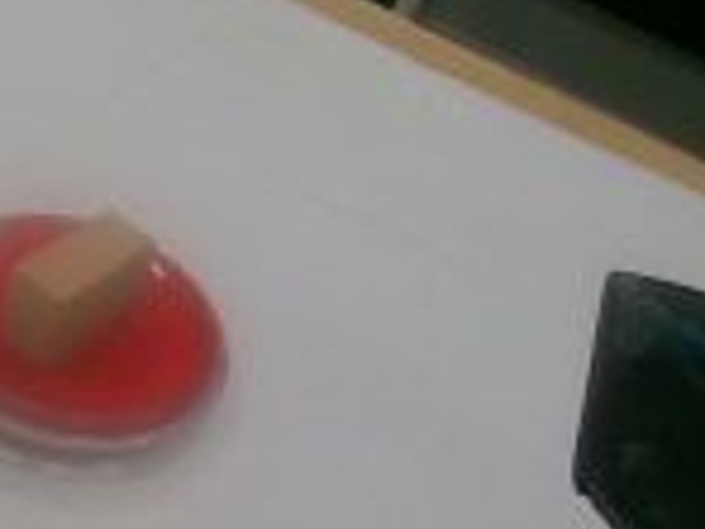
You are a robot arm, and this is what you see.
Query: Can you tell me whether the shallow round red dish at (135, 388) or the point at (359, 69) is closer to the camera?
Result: shallow round red dish at (135, 388)
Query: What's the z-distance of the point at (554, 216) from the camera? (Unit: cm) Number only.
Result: 42.0
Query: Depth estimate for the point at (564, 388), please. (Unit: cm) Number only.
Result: 33.1
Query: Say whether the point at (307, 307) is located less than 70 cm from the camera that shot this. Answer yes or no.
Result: yes
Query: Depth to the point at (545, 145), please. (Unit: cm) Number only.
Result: 47.2
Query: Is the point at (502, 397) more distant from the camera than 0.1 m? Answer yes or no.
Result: yes
